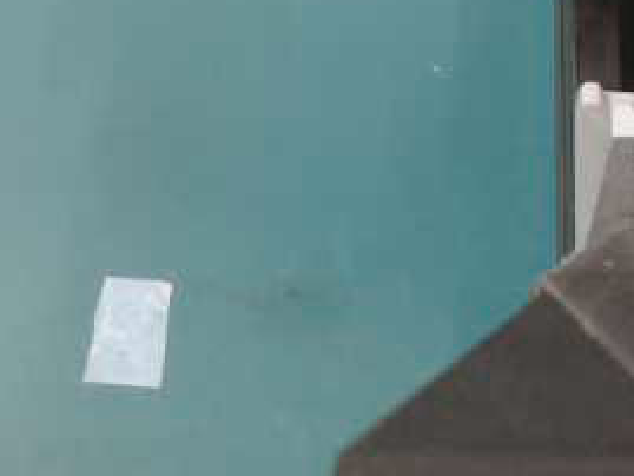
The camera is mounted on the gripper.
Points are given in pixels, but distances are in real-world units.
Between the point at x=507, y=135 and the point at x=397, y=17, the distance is 0.031 m.
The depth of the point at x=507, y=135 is 0.245 m.
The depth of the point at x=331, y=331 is 0.224 m.
